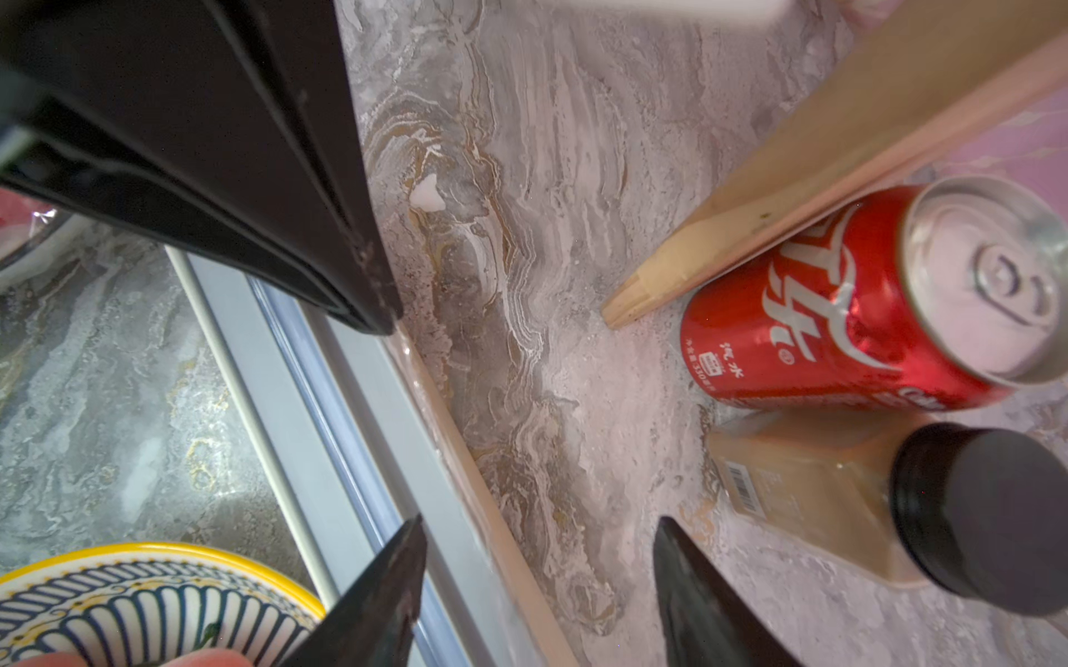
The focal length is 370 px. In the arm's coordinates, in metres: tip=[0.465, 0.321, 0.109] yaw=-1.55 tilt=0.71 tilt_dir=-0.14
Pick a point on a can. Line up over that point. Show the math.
Can: pixel (906, 307)
Where the gripper would land: (509, 484)
Gap right in the picture ≈ 0.089 m
Gap up in the picture ≈ 0.055 m
Picture right, in the arm's axes = (cos(yaw), sin(yaw)) = (cos(-1.55), sin(-1.55)) = (0.021, -1.000)
Picture up, in the arm's axes = (-sin(yaw), cos(yaw)) = (1.000, 0.021)
Move = gap right × picture right + gap up × picture up = 0.089 × (0.021, -1.000) + 0.055 × (1.000, 0.021) = (0.057, -0.088) m
New position = tip + move = (0.465, 0.321) + (0.057, -0.088) = (0.522, 0.233) m
Distance to move = √(0.057² + (-0.088)²) = 0.105 m
Lined up already (within 0.02 m)? 0.105 ≥ 0.02, so no
